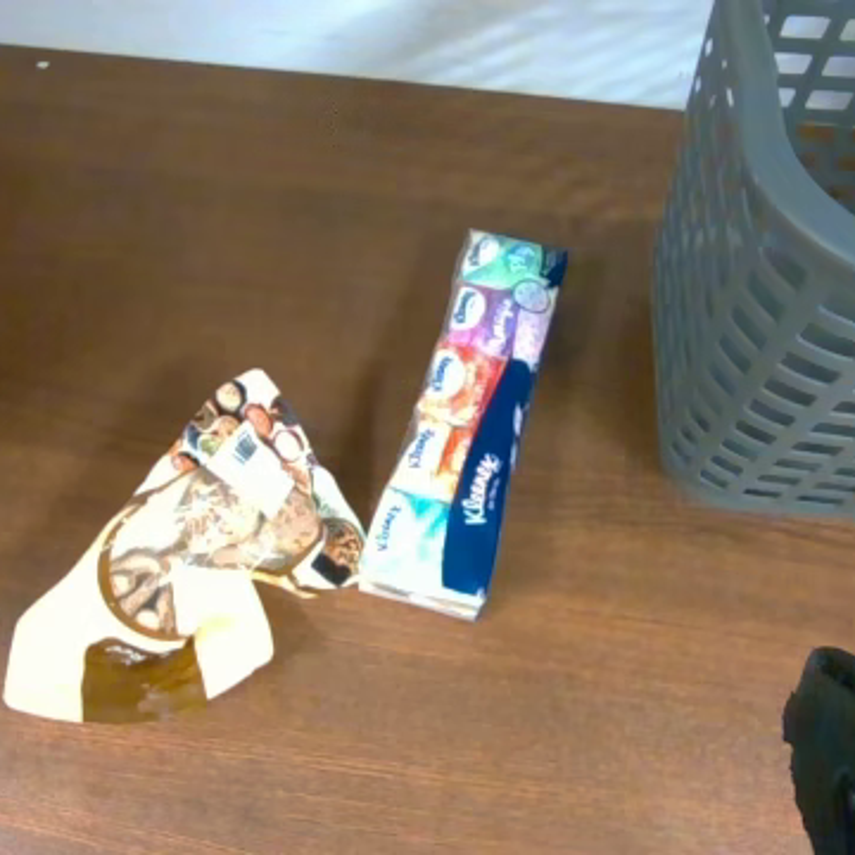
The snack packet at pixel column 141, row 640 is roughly 11.7 cm across.
